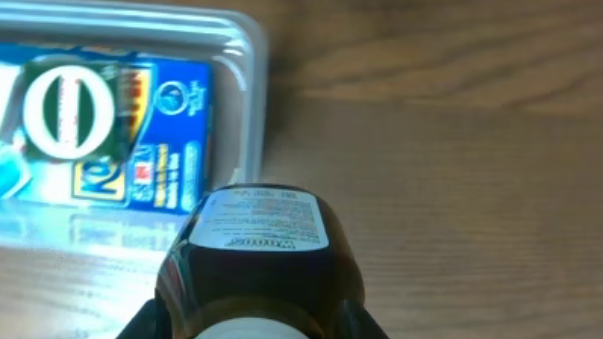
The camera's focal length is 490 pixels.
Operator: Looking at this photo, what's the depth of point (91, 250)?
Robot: 14.2 inches
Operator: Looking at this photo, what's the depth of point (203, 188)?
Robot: 12.8 inches
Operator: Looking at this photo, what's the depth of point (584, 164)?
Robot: 13.7 inches
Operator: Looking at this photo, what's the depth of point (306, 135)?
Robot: 13.7 inches
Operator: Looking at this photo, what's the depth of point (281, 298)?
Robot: 3.6 inches
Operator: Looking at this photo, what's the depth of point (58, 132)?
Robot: 11.4 inches
